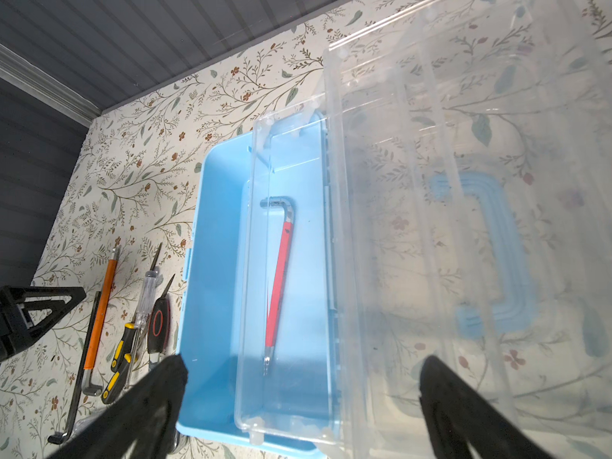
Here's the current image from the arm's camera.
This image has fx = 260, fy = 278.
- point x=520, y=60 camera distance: 0.25 m
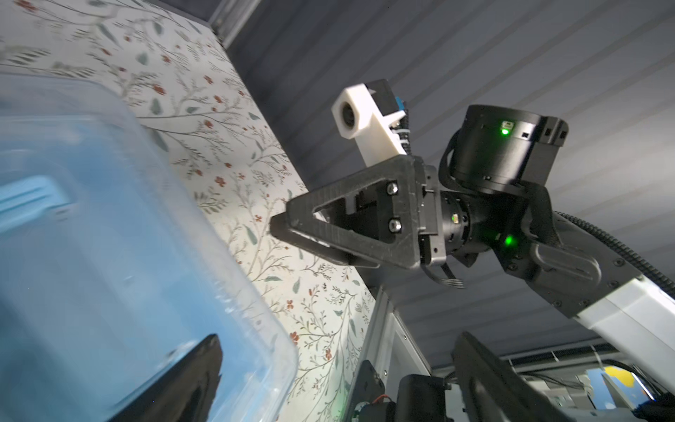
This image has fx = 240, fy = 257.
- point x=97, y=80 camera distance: 0.29 m
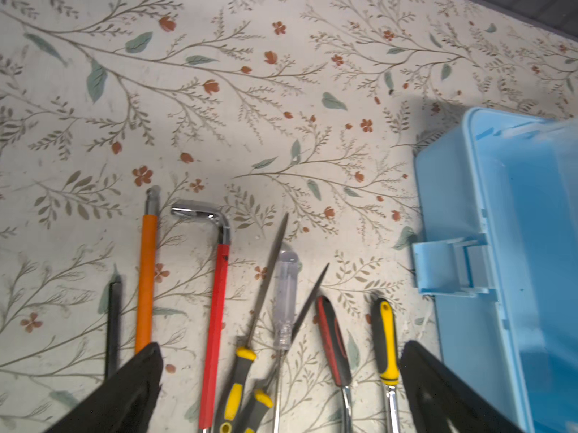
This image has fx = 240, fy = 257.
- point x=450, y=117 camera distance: 0.32 m
